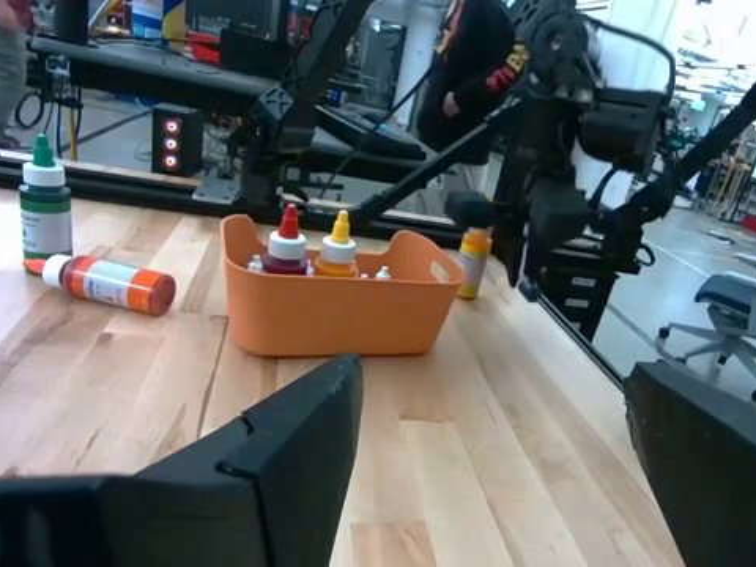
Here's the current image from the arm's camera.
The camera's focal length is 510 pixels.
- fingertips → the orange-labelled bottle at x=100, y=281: 44 centimeters
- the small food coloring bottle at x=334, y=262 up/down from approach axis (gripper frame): 7 centimeters down
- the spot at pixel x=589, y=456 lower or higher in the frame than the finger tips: lower
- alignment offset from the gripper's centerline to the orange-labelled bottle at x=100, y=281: 31 centimeters left, 8 centimeters down
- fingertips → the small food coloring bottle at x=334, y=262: 35 centimeters
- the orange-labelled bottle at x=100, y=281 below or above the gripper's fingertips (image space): above
